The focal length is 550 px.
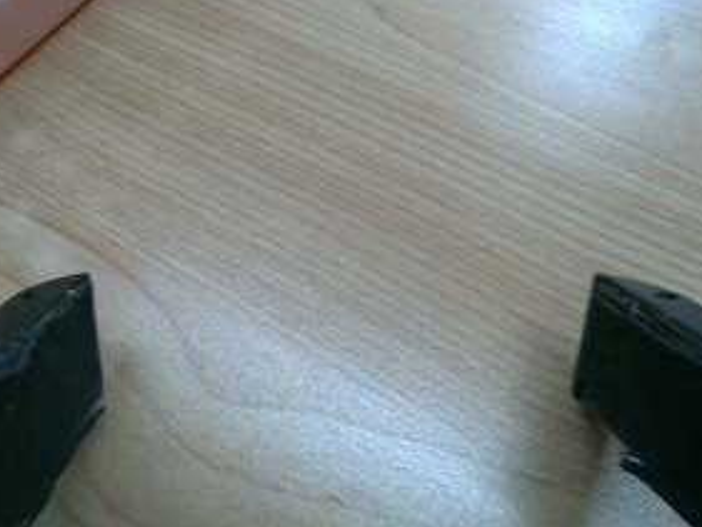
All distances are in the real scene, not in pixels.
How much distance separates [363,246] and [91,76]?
8.2cm

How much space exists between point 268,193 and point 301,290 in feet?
0.081

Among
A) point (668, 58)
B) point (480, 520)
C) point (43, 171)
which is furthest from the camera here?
point (668, 58)

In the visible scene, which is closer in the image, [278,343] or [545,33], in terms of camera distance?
[278,343]

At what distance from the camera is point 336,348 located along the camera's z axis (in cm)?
10.5

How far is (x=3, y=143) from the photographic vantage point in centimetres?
11.9

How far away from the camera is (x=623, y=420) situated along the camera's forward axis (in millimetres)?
82

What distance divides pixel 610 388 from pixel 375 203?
0.192ft

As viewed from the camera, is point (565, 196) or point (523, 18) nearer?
point (565, 196)

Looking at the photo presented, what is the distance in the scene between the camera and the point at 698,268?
0.399ft

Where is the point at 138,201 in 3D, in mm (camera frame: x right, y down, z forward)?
(-47, -14, 115)

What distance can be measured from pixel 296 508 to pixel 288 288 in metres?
0.041

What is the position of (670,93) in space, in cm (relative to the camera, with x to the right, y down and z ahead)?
(7.9, -4.2, 14.5)

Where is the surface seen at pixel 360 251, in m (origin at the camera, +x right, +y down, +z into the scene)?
(0.002, -0.003, 0.115)

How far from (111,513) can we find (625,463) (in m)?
0.089

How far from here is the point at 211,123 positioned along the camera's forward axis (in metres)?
0.127

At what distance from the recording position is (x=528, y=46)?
0.148 m

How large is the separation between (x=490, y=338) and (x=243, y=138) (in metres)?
0.070

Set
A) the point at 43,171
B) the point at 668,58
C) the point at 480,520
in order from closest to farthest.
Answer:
the point at 480,520 → the point at 43,171 → the point at 668,58

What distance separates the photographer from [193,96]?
131 mm

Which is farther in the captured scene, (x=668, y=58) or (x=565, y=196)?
(x=668, y=58)

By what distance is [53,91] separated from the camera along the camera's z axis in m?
0.127

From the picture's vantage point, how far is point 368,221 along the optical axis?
4.68 inches
